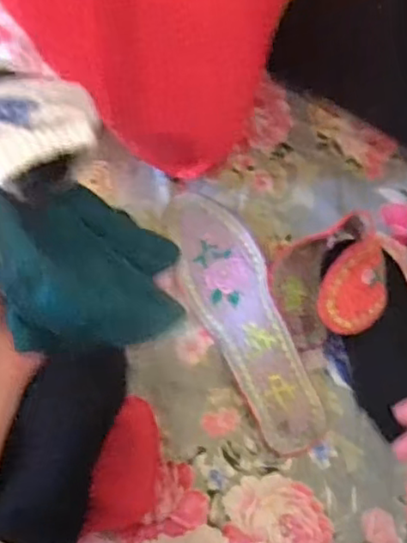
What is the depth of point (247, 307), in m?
0.506
